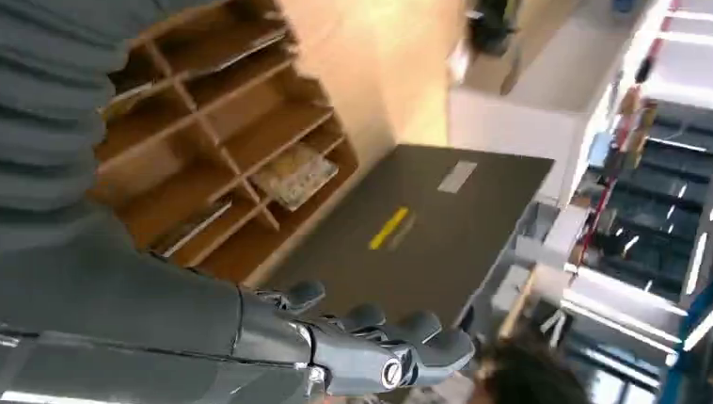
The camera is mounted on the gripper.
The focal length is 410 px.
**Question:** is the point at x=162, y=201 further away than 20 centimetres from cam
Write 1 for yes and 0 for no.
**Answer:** 1

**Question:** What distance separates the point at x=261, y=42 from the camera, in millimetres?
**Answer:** 301 millimetres from the camera.

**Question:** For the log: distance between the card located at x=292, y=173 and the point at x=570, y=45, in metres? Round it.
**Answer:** They're about 1.01 metres apart.

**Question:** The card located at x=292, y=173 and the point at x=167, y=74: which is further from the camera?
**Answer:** The card located at x=292, y=173 is farther.

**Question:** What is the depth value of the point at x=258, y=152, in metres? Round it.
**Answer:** Estimated at 0.31 metres.

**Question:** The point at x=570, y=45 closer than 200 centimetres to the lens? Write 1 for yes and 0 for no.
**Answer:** 1

